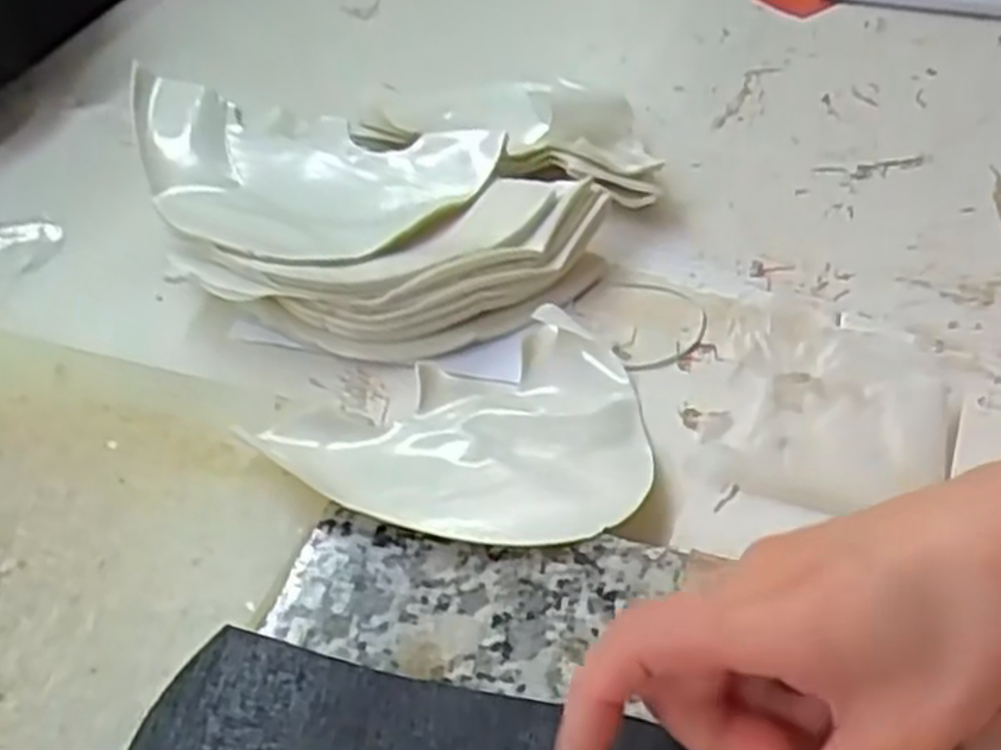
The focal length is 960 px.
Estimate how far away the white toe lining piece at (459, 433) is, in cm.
37.2
